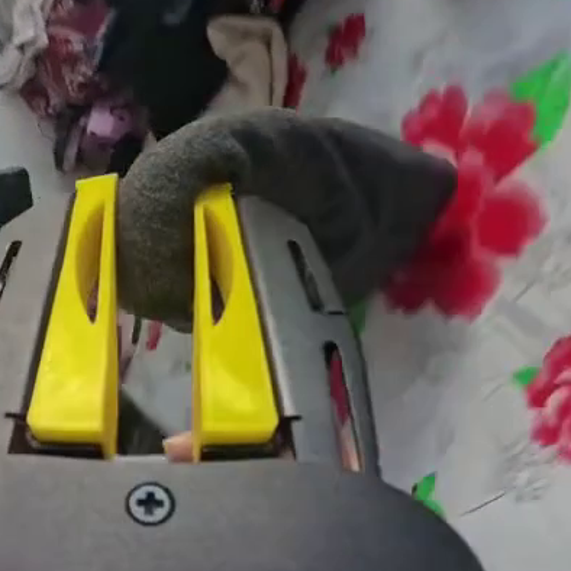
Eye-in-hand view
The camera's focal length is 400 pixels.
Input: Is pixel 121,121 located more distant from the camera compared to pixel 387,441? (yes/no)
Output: yes
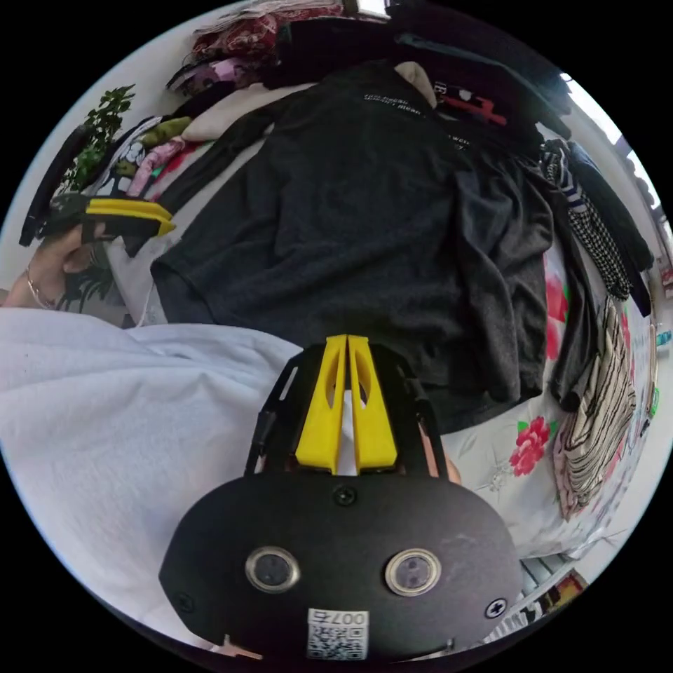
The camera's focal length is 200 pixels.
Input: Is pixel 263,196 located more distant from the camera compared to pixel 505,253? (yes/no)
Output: yes
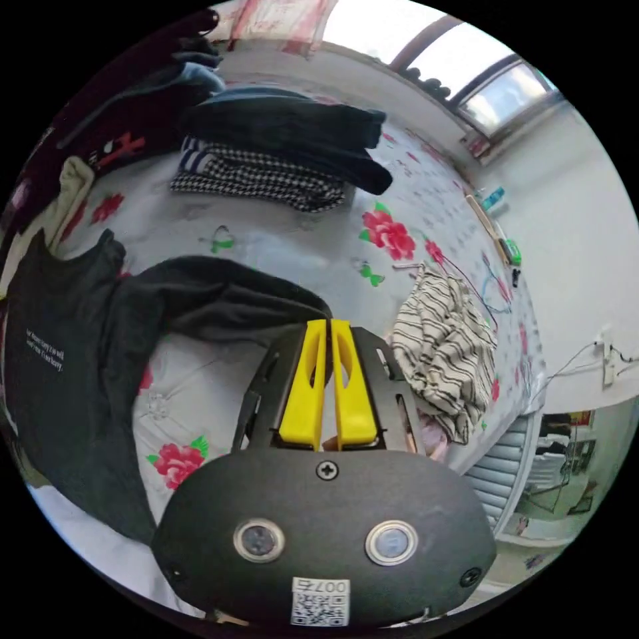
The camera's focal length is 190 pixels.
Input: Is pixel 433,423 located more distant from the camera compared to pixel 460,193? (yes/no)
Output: no
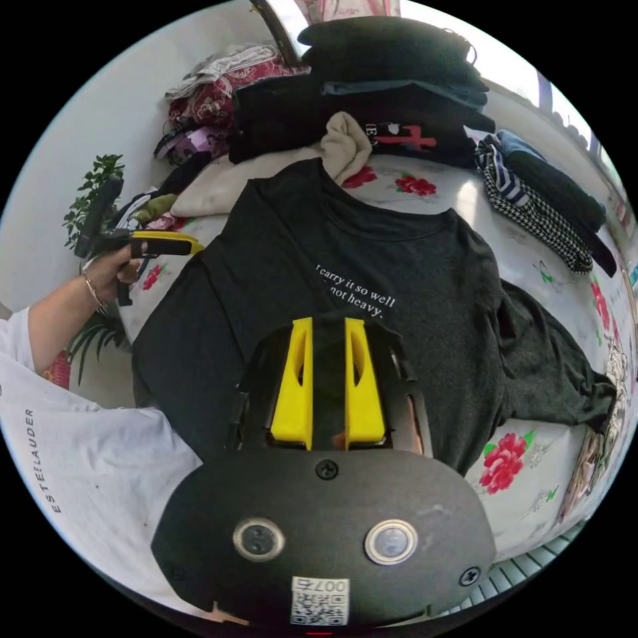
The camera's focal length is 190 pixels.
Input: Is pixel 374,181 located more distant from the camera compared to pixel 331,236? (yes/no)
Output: yes
